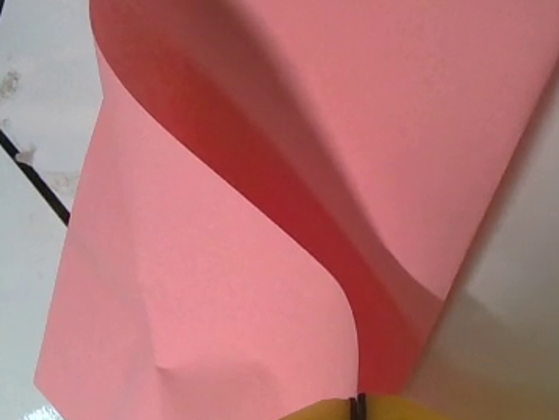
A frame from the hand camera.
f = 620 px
**What's the camera's distance to the surface at (33,21) (cm)? Answer in a sentence.**
It's roughly 16.9 cm from the lens.

**Compute the depth of the surface at (176,52) in camera coordinates. (Unit: cm) Answer in a sentence.**
It's 11.9 cm away.

**Which of these two is further from the camera: the surface at (290,314), the surface at (118,282)? Answer in a sentence.**
The surface at (118,282) is more distant.

**I need to know if the surface at (219,320) is closer than 6 cm to the camera. (Y/N)**
N

**How far are the surface at (118,282) and the surface at (290,314) from each other (cm)? Tell me briefly.**
Estimated: 4.8 cm.

**For this image, determine the depth of the surface at (299,129). (Unit: cm) Tell me briefly.**
Maybe 10.2 cm.

**what depth is the surface at (540,370) at
(Unit: cm) Tell me briefly.**
Roughly 8.9 cm from the viewpoint.

